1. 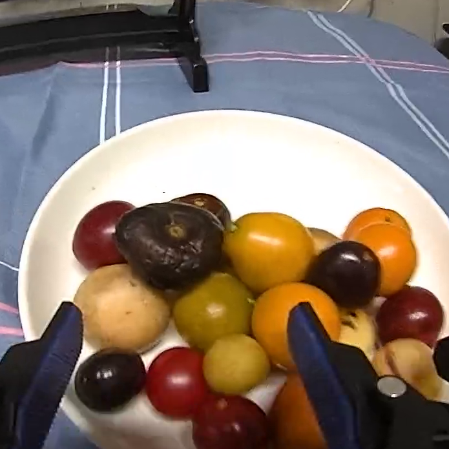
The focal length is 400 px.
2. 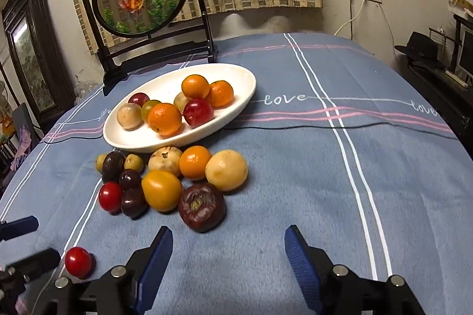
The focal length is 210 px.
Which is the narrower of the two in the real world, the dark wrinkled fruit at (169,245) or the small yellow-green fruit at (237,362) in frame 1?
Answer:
small yellow-green fruit
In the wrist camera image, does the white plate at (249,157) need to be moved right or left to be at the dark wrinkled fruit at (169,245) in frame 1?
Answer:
left
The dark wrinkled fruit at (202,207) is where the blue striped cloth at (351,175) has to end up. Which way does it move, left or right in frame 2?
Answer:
left
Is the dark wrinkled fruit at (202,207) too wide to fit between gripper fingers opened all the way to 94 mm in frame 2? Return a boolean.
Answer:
false
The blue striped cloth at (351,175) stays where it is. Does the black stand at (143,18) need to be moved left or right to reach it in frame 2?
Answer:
right
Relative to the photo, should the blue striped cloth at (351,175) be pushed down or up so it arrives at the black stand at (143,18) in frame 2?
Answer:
up
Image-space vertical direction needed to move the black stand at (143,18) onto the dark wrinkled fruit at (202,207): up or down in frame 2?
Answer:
down
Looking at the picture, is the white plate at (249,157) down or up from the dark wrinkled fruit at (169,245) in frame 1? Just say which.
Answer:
up
